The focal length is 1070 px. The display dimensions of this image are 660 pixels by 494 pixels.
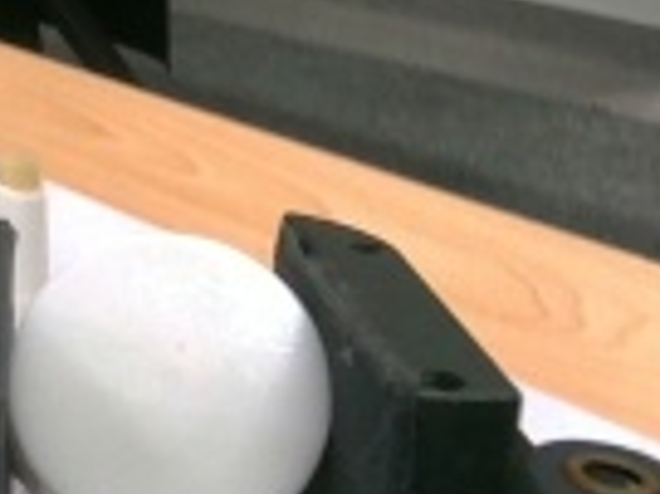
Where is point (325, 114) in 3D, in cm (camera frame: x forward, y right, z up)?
(164.8, -1.4, 19.9)

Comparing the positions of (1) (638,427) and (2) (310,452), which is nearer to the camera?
(2) (310,452)

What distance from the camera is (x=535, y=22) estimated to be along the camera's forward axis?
1.75 m

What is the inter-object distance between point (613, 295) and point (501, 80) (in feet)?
4.43

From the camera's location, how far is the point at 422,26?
6.057 ft

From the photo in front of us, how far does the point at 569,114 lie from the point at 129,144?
1257 mm

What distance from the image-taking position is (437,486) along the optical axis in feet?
0.26

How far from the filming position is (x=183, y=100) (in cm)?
166.1

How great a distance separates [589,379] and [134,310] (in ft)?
1.01

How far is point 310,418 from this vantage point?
89 mm

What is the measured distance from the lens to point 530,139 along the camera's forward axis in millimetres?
1613

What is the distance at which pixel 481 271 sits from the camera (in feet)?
1.37

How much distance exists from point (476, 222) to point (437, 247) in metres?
0.02

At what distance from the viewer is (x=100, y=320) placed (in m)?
0.09

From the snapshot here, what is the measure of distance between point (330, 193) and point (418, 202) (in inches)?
1.39

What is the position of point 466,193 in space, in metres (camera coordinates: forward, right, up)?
(1.506, 0.171, 0.072)

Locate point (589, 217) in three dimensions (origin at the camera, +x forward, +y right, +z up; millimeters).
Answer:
(1475, 314, 38)

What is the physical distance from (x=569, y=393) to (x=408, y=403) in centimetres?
30.5

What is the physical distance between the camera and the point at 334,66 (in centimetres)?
175.4
